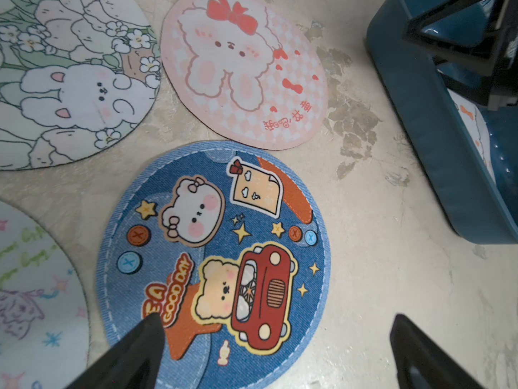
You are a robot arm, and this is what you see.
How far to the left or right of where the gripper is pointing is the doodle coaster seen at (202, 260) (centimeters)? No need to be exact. left 6 cm
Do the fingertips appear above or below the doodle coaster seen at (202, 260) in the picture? below
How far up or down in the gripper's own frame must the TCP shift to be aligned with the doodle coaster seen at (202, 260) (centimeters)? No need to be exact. down 4 cm
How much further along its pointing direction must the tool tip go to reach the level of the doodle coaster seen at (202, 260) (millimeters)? 75 mm
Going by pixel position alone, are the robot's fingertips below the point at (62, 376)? no
